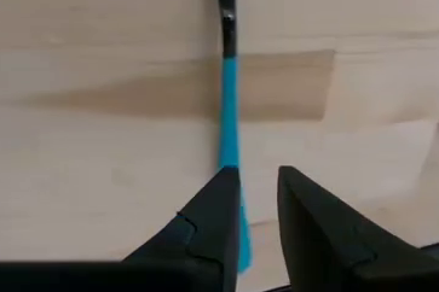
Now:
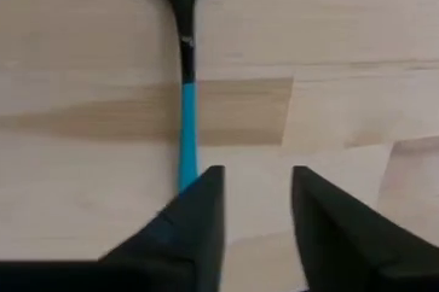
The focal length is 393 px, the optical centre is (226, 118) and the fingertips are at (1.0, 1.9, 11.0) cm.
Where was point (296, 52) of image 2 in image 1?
[340, 22]
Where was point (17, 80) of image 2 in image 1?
[61, 57]
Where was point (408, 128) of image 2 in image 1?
out of view
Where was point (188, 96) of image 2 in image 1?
[229, 74]
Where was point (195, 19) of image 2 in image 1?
out of view
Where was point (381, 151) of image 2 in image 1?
[427, 127]
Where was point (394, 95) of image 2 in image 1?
out of view
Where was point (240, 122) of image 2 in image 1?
[281, 97]
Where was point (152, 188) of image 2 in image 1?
[195, 167]
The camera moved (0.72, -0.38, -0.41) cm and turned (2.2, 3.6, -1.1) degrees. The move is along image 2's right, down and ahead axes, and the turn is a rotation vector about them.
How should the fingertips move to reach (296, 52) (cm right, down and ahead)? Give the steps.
Same point in image 1: (340, 22)
Lens distortion: small
Without the rotation = (340, 22) rotated by (-2.2, -3.6, 1.1) degrees = (314, 41)
Parallax in x = 314 - 296 = 18 px
Pixels from centre = 314 - 226 = 88 px
Depth = (focal length · move right - pixels from centre · move ahead) / parallax = (393 · 0.72 - 88 · (-0.41)) / 18 = (282.96 - (-36.08)) / 18 = 319.04 / 18 = 17.7 cm
Right of the camera = (x - centre x) · depth / focal length = (296 - 226) · 17.7 / 393 = 3.2 cm
Down from the camera = (y - centre y) · depth / focal length = (52 - 118) · 17.7 / 393 = -3.0 cm
Offset = (right, down, depth) - fingertips = (3.2, -3.0, 17.7) - (1.0, 1.9, 11.0) = (2.2, -4.9, 6.7) cm
Between the fingers? no
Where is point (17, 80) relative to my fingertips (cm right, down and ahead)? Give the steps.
Same point in image 1: (61, 57)
Lens distortion: small
Without the rotation = (61, 57) rotated by (-2.2, -3.6, 1.1) degrees = (33, 67)
Parallax in x = 33 - 17 = 16 px
Pixels from centre = 33 - 226 = -193 px
Depth = (focal length · move right - pixels from centre · move ahead) / parallax = (393 · 0.72 - (-193) · (-0.41)) / 16 = (282.96 - 79.13) / 16 = 203.83 / 16 = 12.7 cm
Right of the camera = (x - centre x) · depth / focal length = (17 - 226) · 12.7 / 393 = -6.8 cm
Down from the camera = (y - centre y) · depth / focal length = (80 - 118) · 12.7 / 393 = -1.2 cm
Offset = (right, down, depth) - fingertips = (-6.8, -1.2, 12.7) - (1.0, 1.9, 11.0) = (-7.8, -3.1, 1.7) cm
Between the fingers? no
